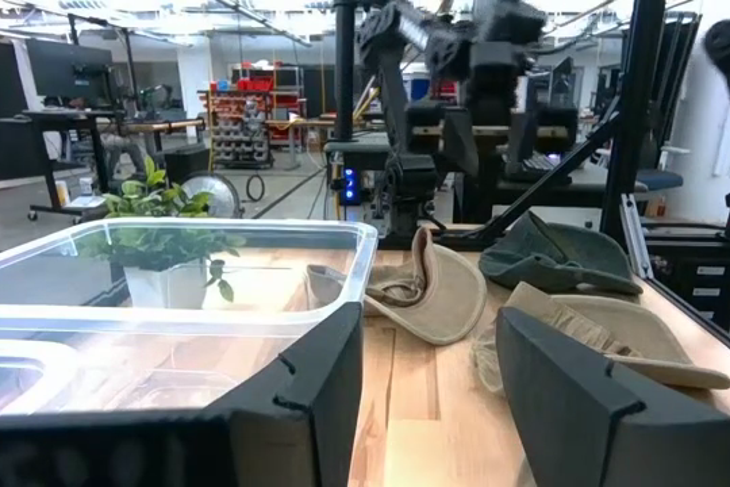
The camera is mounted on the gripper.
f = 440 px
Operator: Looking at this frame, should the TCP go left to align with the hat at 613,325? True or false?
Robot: False
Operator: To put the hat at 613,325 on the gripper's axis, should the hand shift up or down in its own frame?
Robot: Down
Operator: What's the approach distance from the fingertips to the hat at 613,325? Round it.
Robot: About 27 cm
